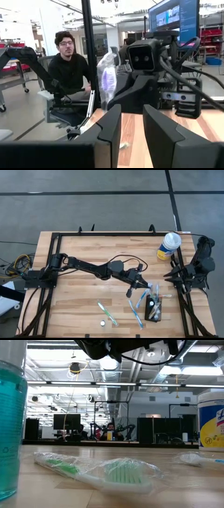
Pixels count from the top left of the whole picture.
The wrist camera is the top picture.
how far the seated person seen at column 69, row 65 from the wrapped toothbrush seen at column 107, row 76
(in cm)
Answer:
Approx. 157.9 cm.
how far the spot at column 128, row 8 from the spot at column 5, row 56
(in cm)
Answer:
Approx. 514.8 cm.
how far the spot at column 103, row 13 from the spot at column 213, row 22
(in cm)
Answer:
Approx. 382.6 cm.
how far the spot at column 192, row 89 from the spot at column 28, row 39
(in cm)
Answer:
Approx. 611.9 cm.
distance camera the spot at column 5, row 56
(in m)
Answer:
Approx. 0.679 m.
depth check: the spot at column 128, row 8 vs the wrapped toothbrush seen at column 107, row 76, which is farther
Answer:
The spot at column 128, row 8.
